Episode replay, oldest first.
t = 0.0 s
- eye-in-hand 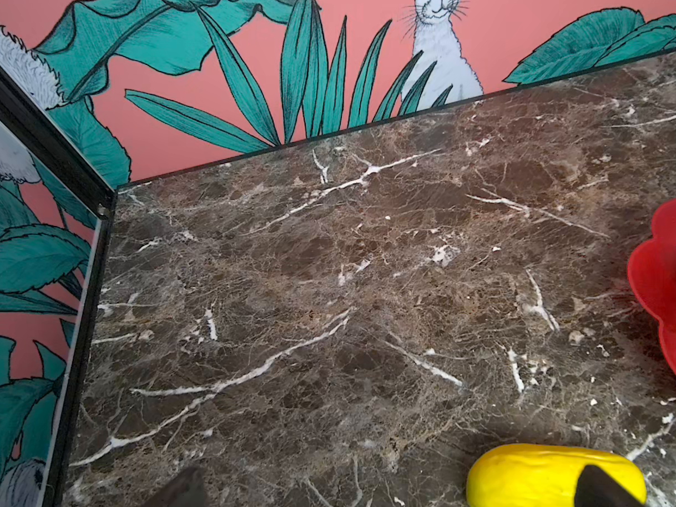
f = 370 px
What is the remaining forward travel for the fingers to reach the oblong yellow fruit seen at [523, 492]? Close to 111 mm.
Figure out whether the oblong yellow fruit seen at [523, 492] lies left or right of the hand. Right, no doubt.
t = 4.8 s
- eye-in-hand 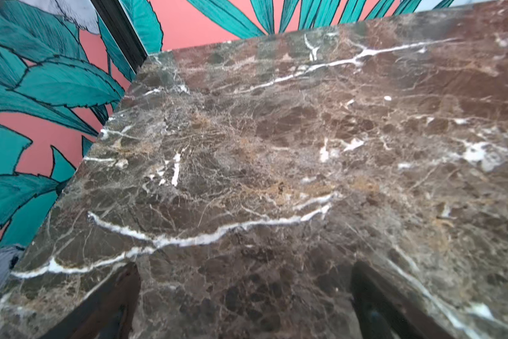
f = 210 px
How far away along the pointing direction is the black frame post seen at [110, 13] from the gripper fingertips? 356 mm more.
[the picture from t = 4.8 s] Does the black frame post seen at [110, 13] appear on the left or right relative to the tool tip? Left, no doubt.
